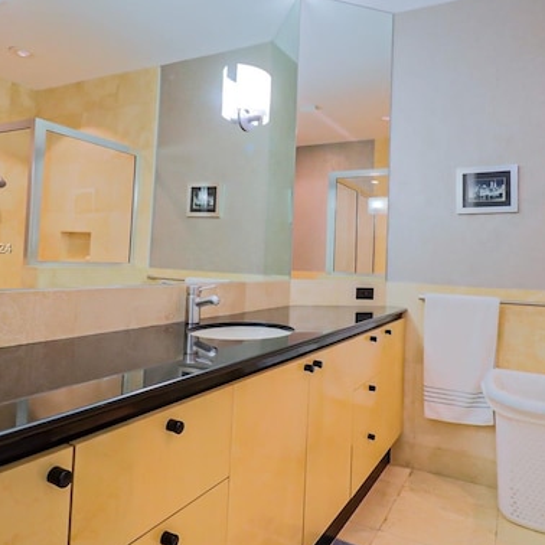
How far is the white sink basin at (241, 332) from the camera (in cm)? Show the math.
Edges: (190, 333), (292, 333)
Physical size ≈ 38.7 cm
Size in pixels = 292 − 190 = 102 px
Focal length ≈ 440 px
Distance = focal length × physical size ÷ size in pixels = 440 × 38.7 ÷ 102 = 166.9 cm
